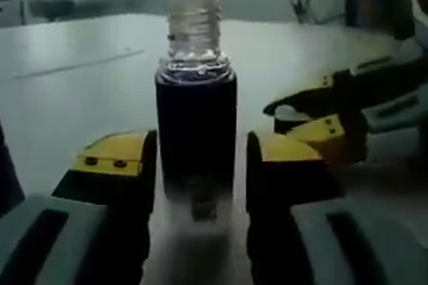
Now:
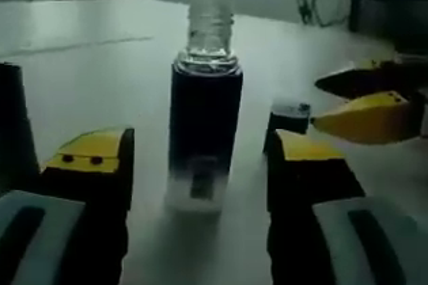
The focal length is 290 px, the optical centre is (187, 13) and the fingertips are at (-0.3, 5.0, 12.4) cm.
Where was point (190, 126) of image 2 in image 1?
[181, 142]
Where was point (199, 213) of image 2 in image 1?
[203, 241]
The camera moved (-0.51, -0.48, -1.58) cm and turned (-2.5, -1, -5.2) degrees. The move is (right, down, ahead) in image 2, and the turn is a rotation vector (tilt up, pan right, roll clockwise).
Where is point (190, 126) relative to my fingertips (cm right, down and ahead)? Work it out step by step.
Same point in image 1: (181, 142)
Lens distortion: large, but it has little effect on this depth
With the camera's turn undone = (181, 142) rotated by (2.5, 1, 5.2) degrees = (175, 126)
Shift in x = 175 - 190 = -15 px
Pixels from centre = 175 - 187 = -12 px
Depth = (focal length * move right - pixels from centre * move ahead) / shift = (290 * (-0.51) - (-12) * (-1.58)) / (-15) = (-147.9 - 18.96) / (-15) = -166.86 / (-15) = 11.1 cm
Right of the camera: about 0.1 cm
Down from the camera: about 4.6 cm
From the fingertips = (right, down, depth) - fingertips = (0.1, 4.6, 11.1) - (-0.3, 5.0, 12.4) = (0.4, -0.4, -1.3) cm
If I closed now, would that point be between the fingertips? yes
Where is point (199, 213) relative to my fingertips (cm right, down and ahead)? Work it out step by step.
Same point in image 1: (203, 241)
Lens distortion: large, but it has little effect on this depth
With the camera's turn undone = (203, 241) rotated by (2.5, 1, 5.2) degrees = (188, 222)
Shift in x = 188 - 199 = -11 px
Pixels from centre = 188 - 187 = 1 px
Depth = (focal length * move right - pixels from centre * move ahead) / shift = (290 * (-0.51) - 1 * (-1.58)) / (-11) = (-147.9 - (-1.58)) / (-11) = -146.32 / (-11) = 13.3 cm
Right of the camera: about 0.7 cm
Down from the camera: about 11.2 cm
From the fingertips = (right, down, depth) - fingertips = (0.7, 11.2, 13.3) - (-0.3, 5.0, 12.4) = (1.0, 6.2, 0.9) cm
If I closed now, would that point be between the fingertips? no
